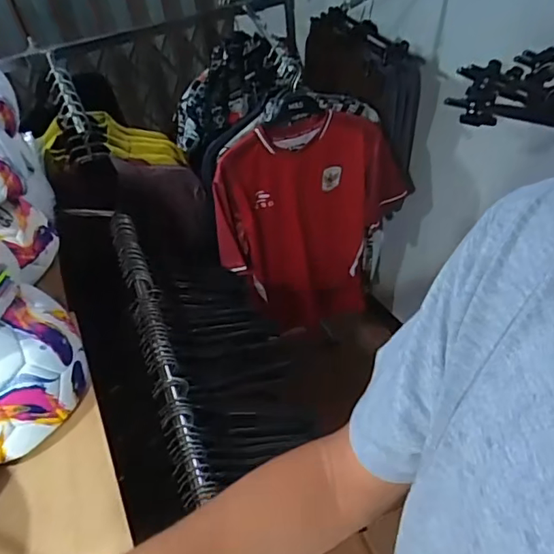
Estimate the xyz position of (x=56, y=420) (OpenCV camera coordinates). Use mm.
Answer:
(-245, 160, 594)

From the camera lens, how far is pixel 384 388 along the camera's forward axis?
37.5 cm

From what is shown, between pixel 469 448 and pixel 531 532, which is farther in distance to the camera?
pixel 469 448

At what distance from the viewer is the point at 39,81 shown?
1.173 meters

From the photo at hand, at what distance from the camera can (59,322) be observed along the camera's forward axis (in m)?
0.620

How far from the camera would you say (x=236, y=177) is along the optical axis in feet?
3.736

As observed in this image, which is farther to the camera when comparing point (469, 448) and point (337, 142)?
point (337, 142)

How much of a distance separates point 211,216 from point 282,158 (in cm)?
21.4

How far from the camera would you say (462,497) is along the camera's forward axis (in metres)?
0.295

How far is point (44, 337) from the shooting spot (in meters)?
0.592

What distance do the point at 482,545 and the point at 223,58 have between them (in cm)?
127.7

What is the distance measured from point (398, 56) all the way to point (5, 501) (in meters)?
1.132

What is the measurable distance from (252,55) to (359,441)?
3.983ft

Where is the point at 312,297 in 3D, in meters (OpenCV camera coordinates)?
(0.094, 0.054, 1.433)

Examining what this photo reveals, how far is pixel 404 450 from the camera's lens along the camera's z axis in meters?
0.357

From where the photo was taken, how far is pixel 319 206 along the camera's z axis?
1311mm

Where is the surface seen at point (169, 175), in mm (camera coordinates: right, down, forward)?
(-229, -214, 1134)

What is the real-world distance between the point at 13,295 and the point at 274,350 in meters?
0.516

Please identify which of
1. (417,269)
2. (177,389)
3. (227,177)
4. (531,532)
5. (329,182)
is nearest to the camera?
(531,532)

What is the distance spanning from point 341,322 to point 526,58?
3.074 feet

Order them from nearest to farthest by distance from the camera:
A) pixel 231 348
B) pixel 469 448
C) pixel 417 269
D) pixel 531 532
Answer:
pixel 531 532
pixel 469 448
pixel 231 348
pixel 417 269

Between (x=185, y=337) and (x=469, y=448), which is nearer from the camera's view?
(x=469, y=448)

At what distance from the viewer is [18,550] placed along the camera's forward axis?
0.524m
